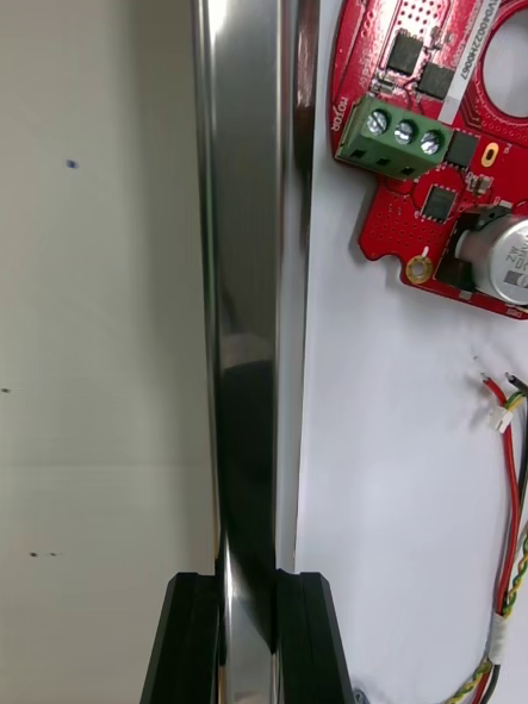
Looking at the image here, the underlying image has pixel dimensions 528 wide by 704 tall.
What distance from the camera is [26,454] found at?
0.451ft

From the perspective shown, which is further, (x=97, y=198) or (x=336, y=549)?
(x=336, y=549)

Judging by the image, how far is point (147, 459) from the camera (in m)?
0.143

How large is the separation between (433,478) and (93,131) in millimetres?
145

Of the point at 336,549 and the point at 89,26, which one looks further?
the point at 336,549

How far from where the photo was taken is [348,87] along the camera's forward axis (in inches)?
4.45

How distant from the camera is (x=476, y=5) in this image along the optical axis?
110 millimetres

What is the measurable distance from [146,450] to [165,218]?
0.069 metres

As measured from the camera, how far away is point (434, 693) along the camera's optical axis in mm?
204

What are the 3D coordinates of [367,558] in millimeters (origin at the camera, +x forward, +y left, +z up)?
(170, -38, -75)

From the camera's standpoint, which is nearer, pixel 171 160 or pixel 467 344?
pixel 171 160

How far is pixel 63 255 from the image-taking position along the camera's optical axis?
118 millimetres

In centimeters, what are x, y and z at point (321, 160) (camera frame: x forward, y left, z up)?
(11.9, -1.4, 4.8)

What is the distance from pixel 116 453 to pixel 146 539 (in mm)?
34

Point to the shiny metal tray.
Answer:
(244, 274)

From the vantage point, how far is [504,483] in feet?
0.541

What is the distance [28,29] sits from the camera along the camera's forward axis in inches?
3.94

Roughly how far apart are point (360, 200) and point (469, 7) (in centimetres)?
4.8
